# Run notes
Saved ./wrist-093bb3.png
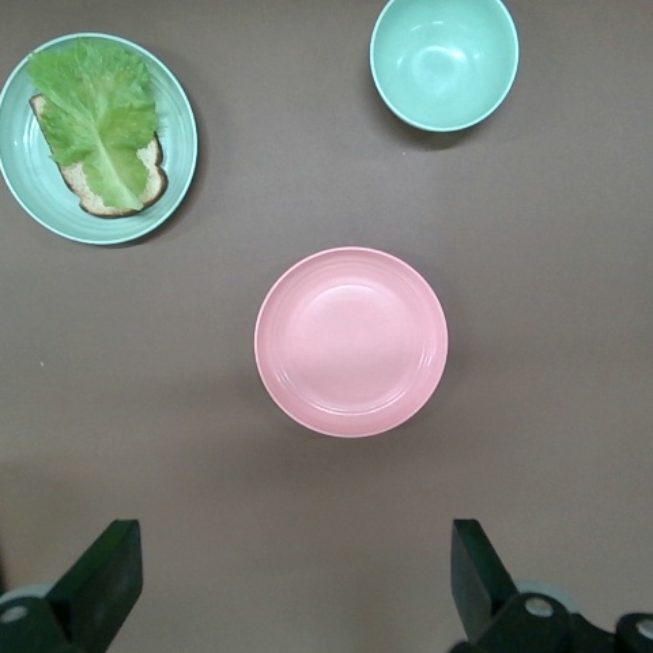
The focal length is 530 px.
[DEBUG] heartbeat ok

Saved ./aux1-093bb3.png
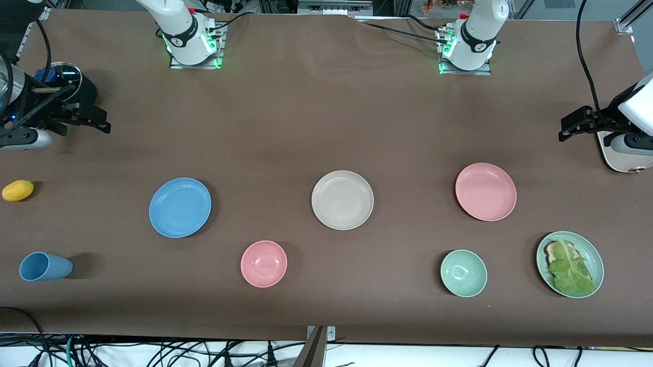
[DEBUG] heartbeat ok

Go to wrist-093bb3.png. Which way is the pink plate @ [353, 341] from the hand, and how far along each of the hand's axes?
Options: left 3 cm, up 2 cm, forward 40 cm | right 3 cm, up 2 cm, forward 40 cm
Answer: right 3 cm, up 2 cm, forward 40 cm
